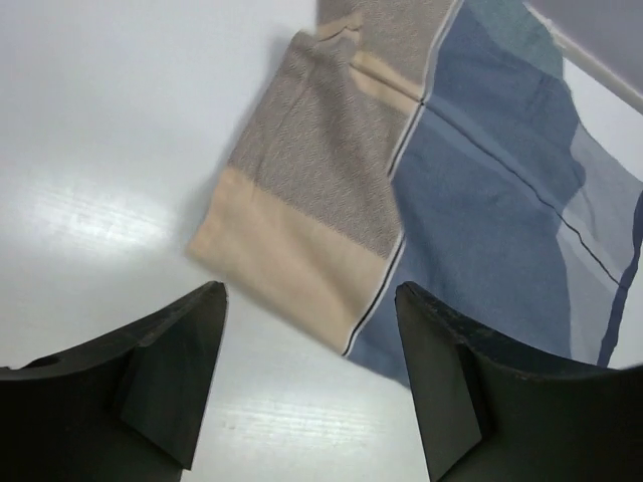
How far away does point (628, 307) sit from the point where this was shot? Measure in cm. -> 47.0
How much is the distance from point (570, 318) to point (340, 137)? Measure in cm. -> 32.4
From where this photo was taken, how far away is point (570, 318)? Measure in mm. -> 424
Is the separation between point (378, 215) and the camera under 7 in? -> nope
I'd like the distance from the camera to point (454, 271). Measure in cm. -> 35.7
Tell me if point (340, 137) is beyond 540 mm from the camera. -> nope
